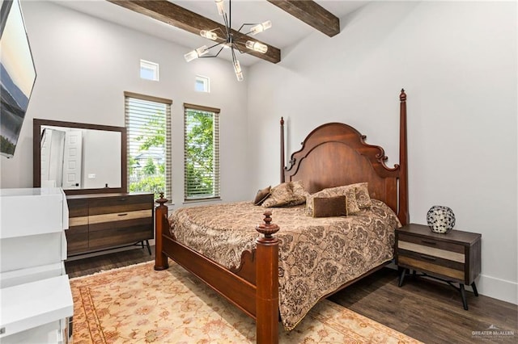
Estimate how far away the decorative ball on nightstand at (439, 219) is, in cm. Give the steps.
Endpoints: (426, 219), (455, 219)
True size ~ 28.9 cm
Size in the image = 455 - 426 = 29 px
Focal length ~ 260 px
Depth = focal length * true size / size in the image = 260 * 28.9 / 29 = 259.1 cm
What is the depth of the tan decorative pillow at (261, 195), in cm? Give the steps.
Endpoints: (270, 186), (253, 203)
True size ~ 36.1 cm
Size in the image = sqrt((270 - 253)**2 + (203 - 186)**2) = 24 px
Depth = focal length * true size / size in the image = 260 * 36.1 / 24 = 391.1 cm
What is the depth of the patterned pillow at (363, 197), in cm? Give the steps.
Endpoints: (360, 182), (365, 208)
True size ~ 31.8 cm
Size in the image = sqrt((365 - 360)**2 + (208 - 182)**2) = 26 px
Depth = focal length * true size / size in the image = 260 * 31.8 / 26 = 318.0 cm
